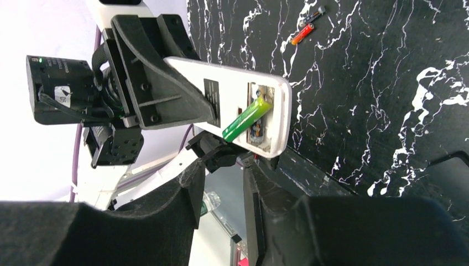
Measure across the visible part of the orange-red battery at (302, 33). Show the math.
True span ≈ 4.3 cm
Opposite edges: (292, 44), (312, 24)
Apparent span = √((312 − 292)² + (44 − 24)²) = 28 px
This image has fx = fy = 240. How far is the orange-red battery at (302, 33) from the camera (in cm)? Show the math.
Distance from the camera = focal length × true span / apparent span = 240 × 4.3 / 28 = 36.9 cm
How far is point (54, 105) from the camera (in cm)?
23.5
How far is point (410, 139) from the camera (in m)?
0.298
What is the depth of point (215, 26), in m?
0.555
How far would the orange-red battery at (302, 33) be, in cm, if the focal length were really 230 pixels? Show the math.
Distance from the camera = focal length × true span / apparent span = 230 × 4.3 / 28 = 35.3 cm
